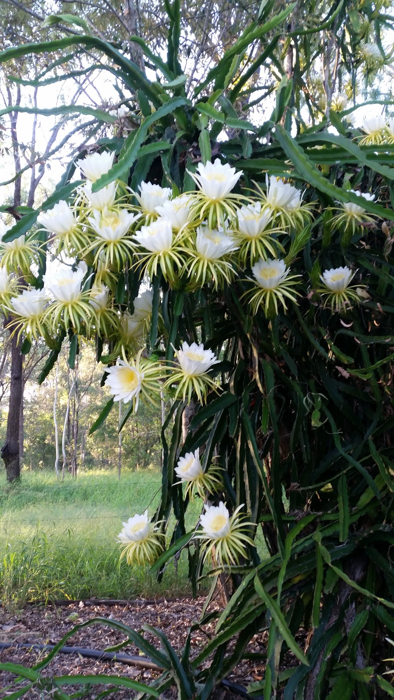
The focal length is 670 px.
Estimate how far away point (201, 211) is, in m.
2.38
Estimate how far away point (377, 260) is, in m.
2.85
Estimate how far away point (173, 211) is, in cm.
235.8
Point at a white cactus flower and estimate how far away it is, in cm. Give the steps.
Location: (141, 540)
Edge pixels: (136, 513), (145, 564)
Size in the image = sqrt((145 - 136)^2 + (564 - 513)^2) = 52 px
Physical size: about 22.0 cm
Distance = focal length * physical size / size in the image = 670 * 22.0 / 52 = 283.5 cm
